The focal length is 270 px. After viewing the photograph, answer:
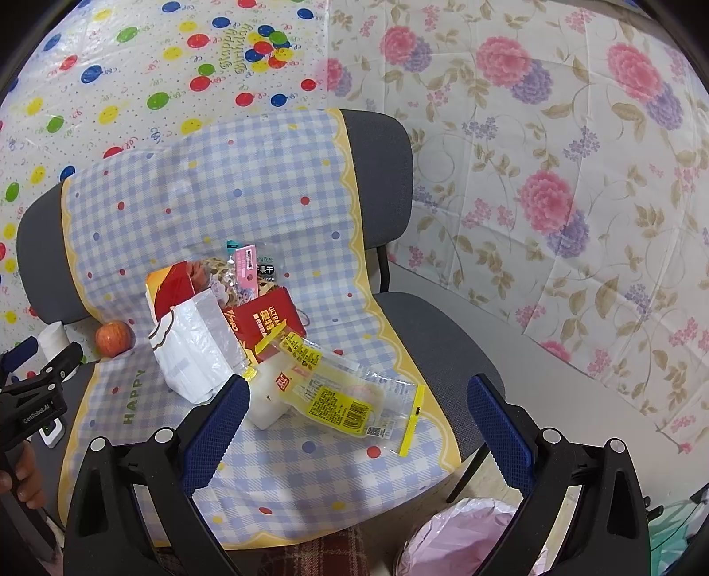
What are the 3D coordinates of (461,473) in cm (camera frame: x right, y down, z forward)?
(29.7, 48.8, 62.4)

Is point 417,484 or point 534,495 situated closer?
point 534,495

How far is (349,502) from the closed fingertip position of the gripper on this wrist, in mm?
207

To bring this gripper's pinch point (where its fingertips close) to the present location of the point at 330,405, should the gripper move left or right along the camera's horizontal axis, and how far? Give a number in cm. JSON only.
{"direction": "left", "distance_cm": 3.3}

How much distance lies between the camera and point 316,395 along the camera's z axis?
30.9 centimetres

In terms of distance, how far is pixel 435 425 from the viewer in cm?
29.5

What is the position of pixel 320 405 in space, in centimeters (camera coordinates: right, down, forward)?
(-4.3, 12.0, 30.0)

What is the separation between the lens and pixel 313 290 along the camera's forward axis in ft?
1.68

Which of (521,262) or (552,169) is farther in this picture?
(521,262)

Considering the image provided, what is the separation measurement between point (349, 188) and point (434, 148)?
21.7 cm

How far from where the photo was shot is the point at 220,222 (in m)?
0.40

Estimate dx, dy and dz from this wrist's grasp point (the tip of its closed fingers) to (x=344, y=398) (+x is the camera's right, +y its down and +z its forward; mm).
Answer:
(-16, 81, 189)

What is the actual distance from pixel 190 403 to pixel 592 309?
26.29 inches

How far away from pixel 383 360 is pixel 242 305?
21.1cm

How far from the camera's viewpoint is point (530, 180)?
375 millimetres

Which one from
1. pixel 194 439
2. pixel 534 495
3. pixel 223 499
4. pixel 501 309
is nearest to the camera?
pixel 534 495

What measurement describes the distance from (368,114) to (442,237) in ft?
1.01

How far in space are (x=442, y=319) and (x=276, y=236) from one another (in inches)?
12.55

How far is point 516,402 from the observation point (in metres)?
0.57

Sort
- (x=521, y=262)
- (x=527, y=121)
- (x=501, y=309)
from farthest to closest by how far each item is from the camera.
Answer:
1. (x=501, y=309)
2. (x=521, y=262)
3. (x=527, y=121)

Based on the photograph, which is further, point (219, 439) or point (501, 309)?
point (501, 309)

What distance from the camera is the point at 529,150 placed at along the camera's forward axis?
0.35m

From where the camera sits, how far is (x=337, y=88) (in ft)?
1.95

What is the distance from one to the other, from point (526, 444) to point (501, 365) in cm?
60.3

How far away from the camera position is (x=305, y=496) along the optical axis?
0.23 meters

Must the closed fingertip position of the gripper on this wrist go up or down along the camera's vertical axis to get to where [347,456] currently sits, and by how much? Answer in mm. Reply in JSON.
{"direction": "down", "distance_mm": 134}

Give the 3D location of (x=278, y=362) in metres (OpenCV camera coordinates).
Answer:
(-0.102, 0.078, 0.339)
